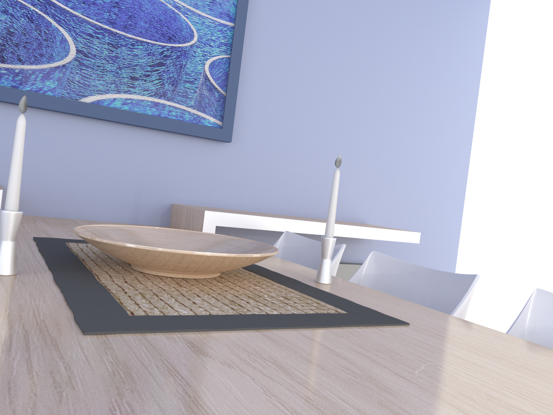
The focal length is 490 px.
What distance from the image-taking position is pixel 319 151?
2.92 meters

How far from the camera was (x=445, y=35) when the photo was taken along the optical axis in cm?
336

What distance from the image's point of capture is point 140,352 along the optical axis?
23.6 inches

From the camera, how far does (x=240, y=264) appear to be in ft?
3.55

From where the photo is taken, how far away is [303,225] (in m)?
2.36

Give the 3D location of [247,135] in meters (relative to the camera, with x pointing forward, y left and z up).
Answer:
(2.68, 0.16, 0.39)

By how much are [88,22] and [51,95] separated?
369mm

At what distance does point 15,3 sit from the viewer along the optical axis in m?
2.04

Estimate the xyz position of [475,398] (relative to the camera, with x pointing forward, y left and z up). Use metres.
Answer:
(0.59, -0.24, -0.23)

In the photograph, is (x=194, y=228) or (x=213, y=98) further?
(x=213, y=98)

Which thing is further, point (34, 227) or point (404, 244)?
point (404, 244)

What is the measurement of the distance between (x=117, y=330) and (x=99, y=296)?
0.20m

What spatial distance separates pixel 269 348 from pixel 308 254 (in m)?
1.41

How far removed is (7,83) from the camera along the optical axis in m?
2.05

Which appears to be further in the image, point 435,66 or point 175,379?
point 435,66

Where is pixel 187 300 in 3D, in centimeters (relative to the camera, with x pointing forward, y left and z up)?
(91, 17, -17)

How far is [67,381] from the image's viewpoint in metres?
0.49

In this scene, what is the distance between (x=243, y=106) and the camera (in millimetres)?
2659

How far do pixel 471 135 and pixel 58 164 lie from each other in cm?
278

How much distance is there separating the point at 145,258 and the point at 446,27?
3.07 metres

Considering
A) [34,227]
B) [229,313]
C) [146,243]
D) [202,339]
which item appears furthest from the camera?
[34,227]

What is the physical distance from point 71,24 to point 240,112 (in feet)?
3.01

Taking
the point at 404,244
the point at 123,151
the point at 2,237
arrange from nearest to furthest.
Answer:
the point at 2,237 → the point at 123,151 → the point at 404,244
